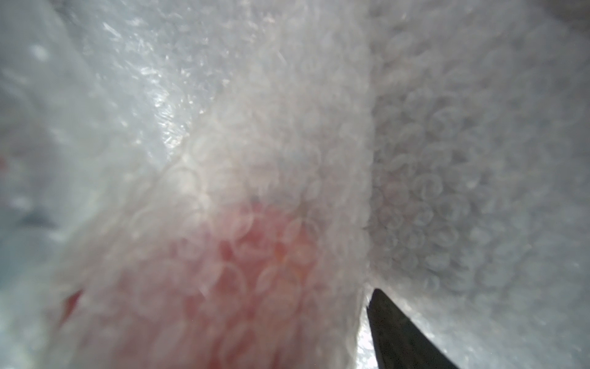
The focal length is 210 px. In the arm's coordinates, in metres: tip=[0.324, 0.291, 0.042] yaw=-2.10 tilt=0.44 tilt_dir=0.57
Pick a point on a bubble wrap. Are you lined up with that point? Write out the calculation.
Bubble wrap: at (480, 252)
Where the gripper would land: (308, 265)
Error right in the picture ≈ 0.071 m
Error up in the picture ≈ 0.028 m
Picture right, in the arm's axes = (cos(yaw), sin(yaw)) = (cos(-2.10), sin(-2.10)) = (-0.505, -0.863)
Picture up, in the arm's axes = (-sin(yaw), cos(yaw)) = (0.863, -0.505)
Move = error right · picture right + error up · picture up = 0.071 · (-0.505, -0.863) + 0.028 · (0.863, -0.505) = (-0.012, -0.075) m
New position = tip + move = (0.324, 0.291) + (-0.012, -0.075) = (0.312, 0.216) m
Distance to move = √((-0.012)² + (-0.075)²) = 0.076 m
Lined up (within 0.02 m)? 0.076 ≥ 0.02, so no
